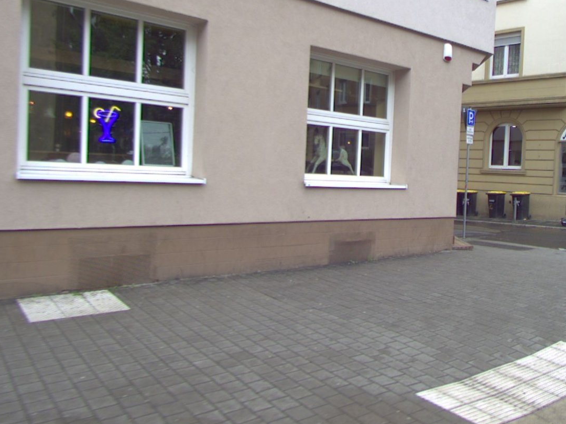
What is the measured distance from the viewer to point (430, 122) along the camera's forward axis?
9108mm

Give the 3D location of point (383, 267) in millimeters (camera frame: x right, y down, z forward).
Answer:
(1527, 809, 7783)

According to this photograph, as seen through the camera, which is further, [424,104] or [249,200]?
[424,104]

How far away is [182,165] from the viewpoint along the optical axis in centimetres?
709

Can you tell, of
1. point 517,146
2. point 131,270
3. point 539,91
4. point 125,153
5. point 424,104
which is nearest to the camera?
point 131,270

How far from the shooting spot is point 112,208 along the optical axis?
6.29 metres

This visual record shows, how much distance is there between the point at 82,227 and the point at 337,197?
371 centimetres

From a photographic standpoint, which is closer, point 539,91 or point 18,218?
point 18,218

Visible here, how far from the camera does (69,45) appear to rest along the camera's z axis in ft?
23.0

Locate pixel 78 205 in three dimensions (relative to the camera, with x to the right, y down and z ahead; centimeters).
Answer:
(-227, -7, 609)

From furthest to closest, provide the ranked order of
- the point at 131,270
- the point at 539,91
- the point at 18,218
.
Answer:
the point at 539,91 > the point at 131,270 > the point at 18,218

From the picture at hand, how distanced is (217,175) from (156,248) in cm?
119

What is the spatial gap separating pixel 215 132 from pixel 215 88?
55 cm

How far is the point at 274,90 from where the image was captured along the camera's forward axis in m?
7.32

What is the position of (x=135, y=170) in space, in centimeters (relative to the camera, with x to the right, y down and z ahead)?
(-184, -51, 676)

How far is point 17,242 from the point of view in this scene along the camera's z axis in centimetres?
581

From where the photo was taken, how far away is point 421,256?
880cm

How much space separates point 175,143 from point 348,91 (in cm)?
323

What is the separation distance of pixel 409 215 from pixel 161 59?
4.80m

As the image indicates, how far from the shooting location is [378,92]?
370 inches

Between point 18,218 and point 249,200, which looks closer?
point 18,218

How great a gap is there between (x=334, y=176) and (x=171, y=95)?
2.96 metres

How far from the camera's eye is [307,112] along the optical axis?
26.6 ft
